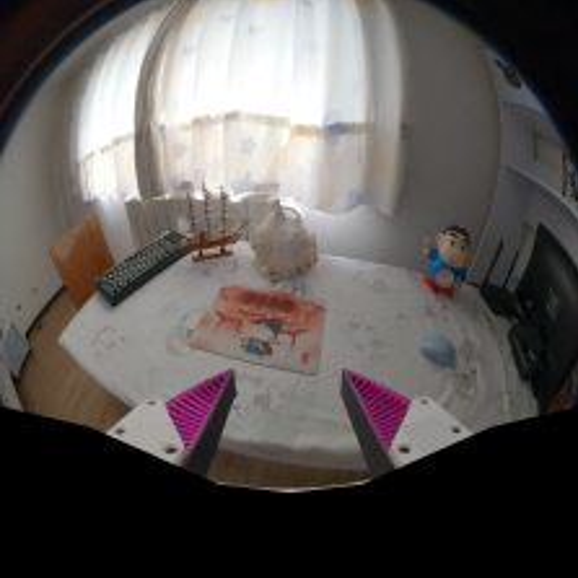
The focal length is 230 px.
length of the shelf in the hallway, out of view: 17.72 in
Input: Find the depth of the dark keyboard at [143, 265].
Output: 54.8 centimetres.
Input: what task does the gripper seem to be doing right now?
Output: it isn't holding anything, so it may be about to pick something up or tidy the table.
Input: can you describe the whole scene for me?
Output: a gripper with pink ridged fingers is open over a table with a pale patterned cloth, in front of a bright curtained window. on the table there's a keyboard, a model sailing ship, a whitish bag-like object, a reddish illustrated mat, a cartoon figure in blue and a light blue rounded object. a black monitor stands on the right and a wooden chair back shows on the left.
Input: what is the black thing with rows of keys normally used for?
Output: typing on a computer
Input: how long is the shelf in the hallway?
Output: the shelf in the hallway is 17.72 in long.
